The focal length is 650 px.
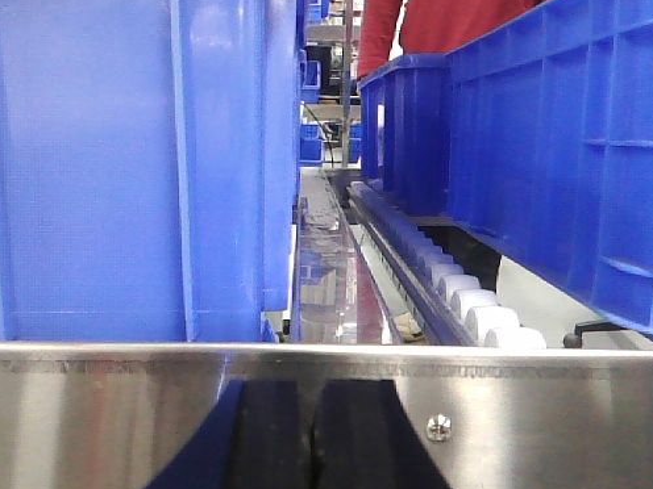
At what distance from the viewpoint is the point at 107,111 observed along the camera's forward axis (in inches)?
8.81

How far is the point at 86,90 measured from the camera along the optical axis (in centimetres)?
22.1

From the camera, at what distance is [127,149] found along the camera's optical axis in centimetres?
22.9

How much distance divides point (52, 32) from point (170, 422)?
0.145 m

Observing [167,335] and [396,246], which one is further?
[396,246]

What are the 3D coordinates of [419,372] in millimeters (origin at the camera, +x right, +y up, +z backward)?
(33, -46, -237)

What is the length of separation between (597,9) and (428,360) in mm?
180

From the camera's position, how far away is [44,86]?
21.8 cm

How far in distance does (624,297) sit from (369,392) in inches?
8.88

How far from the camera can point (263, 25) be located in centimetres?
24.5

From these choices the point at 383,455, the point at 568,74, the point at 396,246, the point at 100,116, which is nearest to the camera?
the point at 383,455

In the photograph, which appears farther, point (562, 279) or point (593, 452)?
point (562, 279)

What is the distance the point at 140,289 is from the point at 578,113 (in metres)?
0.227

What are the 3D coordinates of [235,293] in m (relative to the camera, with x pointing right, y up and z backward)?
(-0.036, -0.020, -0.257)

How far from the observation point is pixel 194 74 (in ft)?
0.771

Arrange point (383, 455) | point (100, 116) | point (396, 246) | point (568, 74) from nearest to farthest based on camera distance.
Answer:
1. point (383, 455)
2. point (100, 116)
3. point (568, 74)
4. point (396, 246)

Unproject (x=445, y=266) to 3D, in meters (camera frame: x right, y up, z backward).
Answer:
(0.097, -0.018, -0.538)

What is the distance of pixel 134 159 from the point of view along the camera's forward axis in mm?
229

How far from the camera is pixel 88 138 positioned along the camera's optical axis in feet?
0.737

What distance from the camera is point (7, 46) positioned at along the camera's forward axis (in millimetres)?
209

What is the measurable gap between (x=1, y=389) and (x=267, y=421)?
0.608 ft

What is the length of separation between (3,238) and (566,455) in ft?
0.692

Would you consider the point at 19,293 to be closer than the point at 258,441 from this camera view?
No
